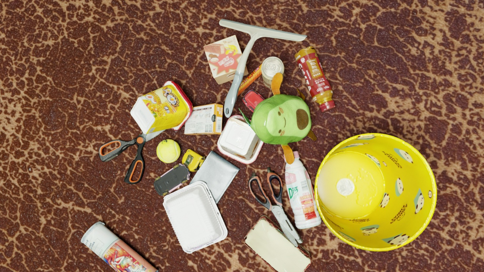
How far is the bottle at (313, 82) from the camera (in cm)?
92.8
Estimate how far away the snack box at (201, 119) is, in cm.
91.9
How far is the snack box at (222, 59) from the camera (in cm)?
95.1
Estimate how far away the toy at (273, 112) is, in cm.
85.6
